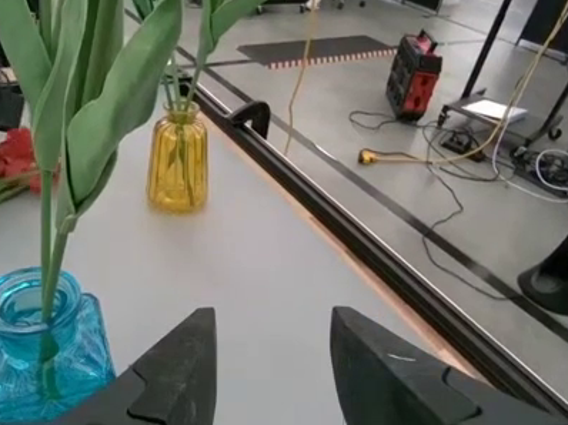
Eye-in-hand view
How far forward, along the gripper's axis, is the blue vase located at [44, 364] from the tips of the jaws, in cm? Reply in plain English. In the pointing direction, the distance still to close between the jaws and the blue vase located at [44, 364] is 9.9cm.
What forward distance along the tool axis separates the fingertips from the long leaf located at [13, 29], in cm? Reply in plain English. The forward distance from the fingertips along the tool axis to the long leaf located at [13, 29] is 10.6cm.
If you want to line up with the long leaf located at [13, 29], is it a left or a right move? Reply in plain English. With respect to the fingers, the long leaf located at [13, 29] is located on the left.
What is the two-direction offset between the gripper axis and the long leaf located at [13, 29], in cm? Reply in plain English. To line the gripper up with the long leaf located at [13, 29] in its own frame, it should move 9.7cm to the left and 7.4cm up.
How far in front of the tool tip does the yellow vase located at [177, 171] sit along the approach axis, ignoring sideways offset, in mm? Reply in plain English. The forward offset of the yellow vase located at [177, 171] from the gripper's fingertips along the gripper's pointing direction is 387mm.
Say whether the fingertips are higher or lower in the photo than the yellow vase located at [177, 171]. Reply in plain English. In the photo, the fingertips appear lower than the yellow vase located at [177, 171].
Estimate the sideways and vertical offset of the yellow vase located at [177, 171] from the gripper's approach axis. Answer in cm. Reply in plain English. In the gripper's frame, pointing the fingers straight at the yellow vase located at [177, 171] calls for a shift of 6.8cm to the left and 3.6cm down.
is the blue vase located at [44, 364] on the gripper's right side No
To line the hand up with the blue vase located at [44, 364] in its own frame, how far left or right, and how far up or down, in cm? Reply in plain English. The sideways and vertical offset from the gripper's axis to the blue vase located at [44, 364] is 10.3cm to the left and 7.7cm down.
